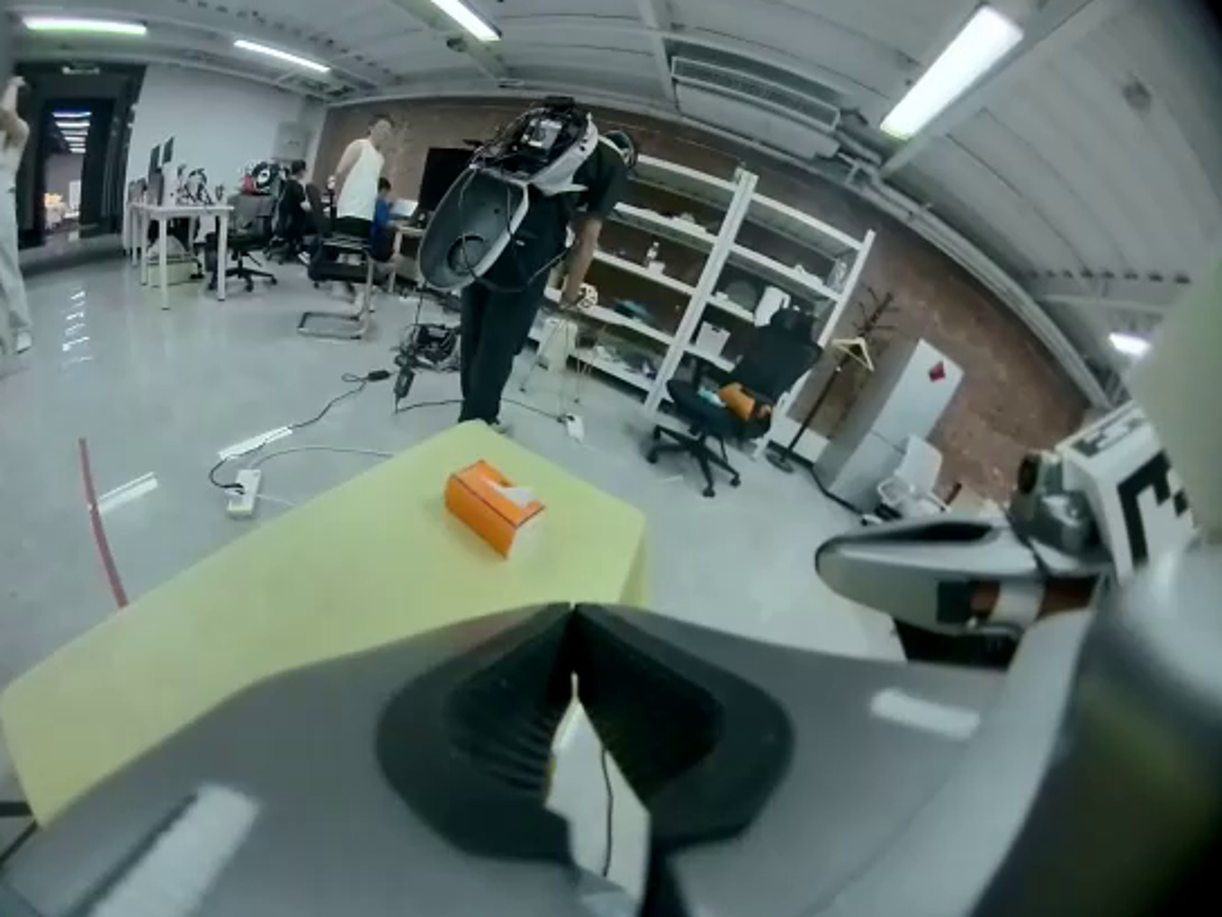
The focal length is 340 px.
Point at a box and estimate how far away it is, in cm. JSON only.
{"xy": [495, 511], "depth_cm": 50.3}
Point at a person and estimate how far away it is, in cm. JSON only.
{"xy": [515, 246], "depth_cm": 109.5}
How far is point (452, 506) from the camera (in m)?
0.550
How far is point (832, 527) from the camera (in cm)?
198.5
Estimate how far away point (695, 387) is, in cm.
194.3
